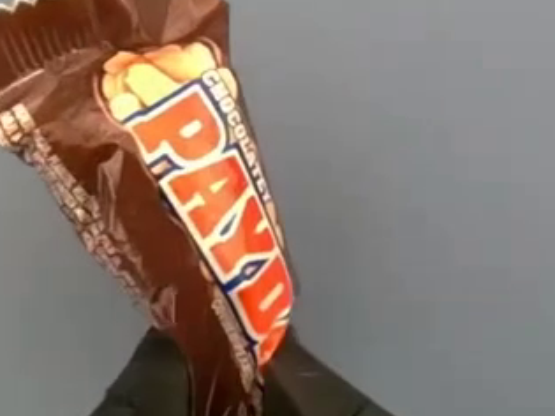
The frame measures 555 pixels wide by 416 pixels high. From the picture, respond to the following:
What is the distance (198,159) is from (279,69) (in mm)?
50

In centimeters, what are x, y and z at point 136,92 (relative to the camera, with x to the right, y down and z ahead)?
(-2.0, -1.6, 7.9)

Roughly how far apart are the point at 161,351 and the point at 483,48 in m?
0.089

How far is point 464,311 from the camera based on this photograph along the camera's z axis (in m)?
0.126

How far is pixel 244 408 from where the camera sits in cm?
8.7

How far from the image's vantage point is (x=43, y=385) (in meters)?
0.124

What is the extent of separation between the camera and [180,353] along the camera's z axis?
0.086 m

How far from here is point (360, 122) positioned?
125 mm

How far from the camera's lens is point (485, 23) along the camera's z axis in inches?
4.94

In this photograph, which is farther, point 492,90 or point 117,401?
point 492,90

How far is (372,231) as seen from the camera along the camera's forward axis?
12.5 centimetres

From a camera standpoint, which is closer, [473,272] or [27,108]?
[27,108]

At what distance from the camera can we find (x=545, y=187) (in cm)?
12.6

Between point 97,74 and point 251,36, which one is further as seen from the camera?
point 251,36

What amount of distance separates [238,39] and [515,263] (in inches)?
2.89

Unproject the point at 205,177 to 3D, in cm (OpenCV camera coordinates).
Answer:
(-1.1, -0.4, 8.2)

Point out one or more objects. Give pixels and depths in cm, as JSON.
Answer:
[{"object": "brown candy", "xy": [170, 193], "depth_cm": 7.9}]

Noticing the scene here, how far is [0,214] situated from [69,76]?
0.200 feet
